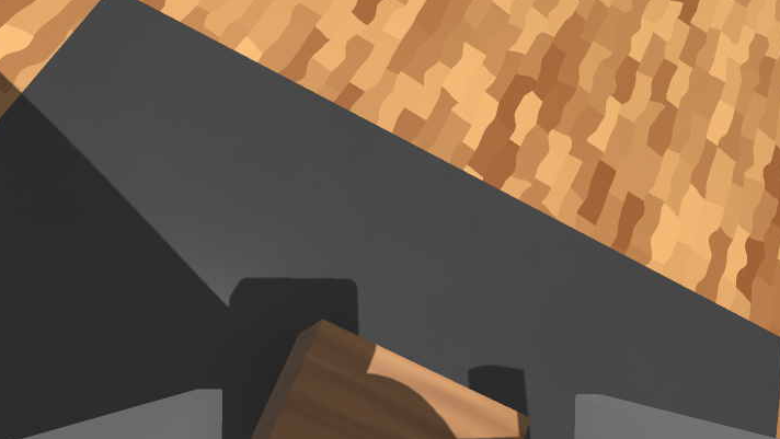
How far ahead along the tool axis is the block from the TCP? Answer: 0.7 in.
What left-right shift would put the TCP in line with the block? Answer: 0.2 in left.
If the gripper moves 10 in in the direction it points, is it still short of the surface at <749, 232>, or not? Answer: No.
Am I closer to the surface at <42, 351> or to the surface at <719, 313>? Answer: The surface at <42, 351>.
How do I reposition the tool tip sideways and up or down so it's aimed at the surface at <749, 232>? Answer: 7.7 in right and 1.6 in up.
